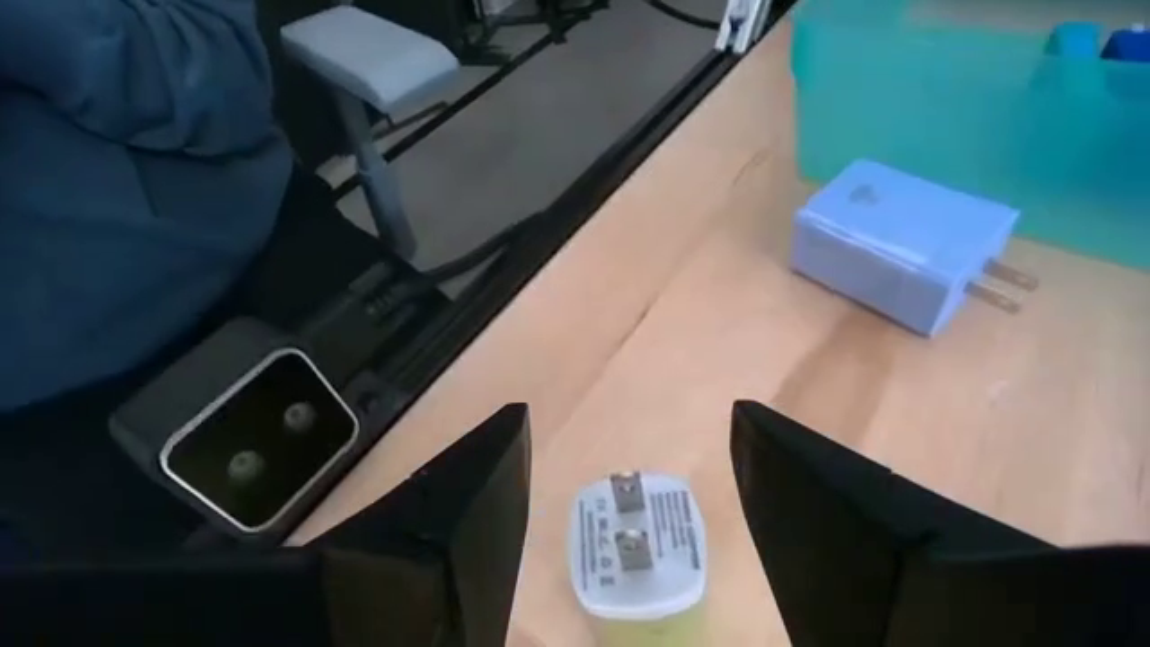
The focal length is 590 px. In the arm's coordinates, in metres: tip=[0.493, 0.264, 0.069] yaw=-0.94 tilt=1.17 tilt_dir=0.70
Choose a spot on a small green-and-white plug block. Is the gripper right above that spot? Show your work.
Small green-and-white plug block: at (633, 552)
Going straight down, the gripper lands at: (654, 508)
Error right in the image: about -0.006 m
Error up in the image: about -0.009 m
Image right, in the arm's axes = (cos(yaw), sin(yaw)) = (cos(-0.94), sin(-0.94)) = (0.590, -0.808)
Image up, in the arm's axes = (-sin(yaw), cos(yaw)) = (0.808, 0.590)
Move = error right * image right + error up * image up = -0.006 * (0.590, -0.808) + (-0.009) * (0.808, 0.590) = (-0.011, 0.000) m
Target = tip + move = (0.493, 0.264) + (-0.011, 0.000) = (0.482, 0.264) m
Length of the move = sqrt((-0.011)^2 + 0.000^2) = 0.011 m
Lined up (within 0.02 m)? 0.011 < 0.02, so yes
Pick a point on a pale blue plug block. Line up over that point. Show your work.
Pale blue plug block: at (908, 243)
Going straight down, the gripper lands at: (654, 508)
Error right in the image: about 0.089 m
Error up in the image: about 0.088 m
Image right, in the arm's axes = (cos(yaw), sin(yaw)) = (cos(-0.94), sin(-0.94)) = (0.590, -0.808)
Image up, in the arm's axes = (-sin(yaw), cos(yaw)) = (0.808, 0.590)
Move = error right * image right + error up * image up = 0.089 * (0.590, -0.808) + 0.088 * (0.808, 0.590) = (0.124, -0.020) m
Target = tip + move = (0.493, 0.264) + (0.124, -0.020) = (0.617, 0.244) m
Length of the move = sqrt(0.124^2 + (-0.020)^2) = 0.126 m
Lined up before moving (within 0.02 m)? 0.126 >= 0.02, so no
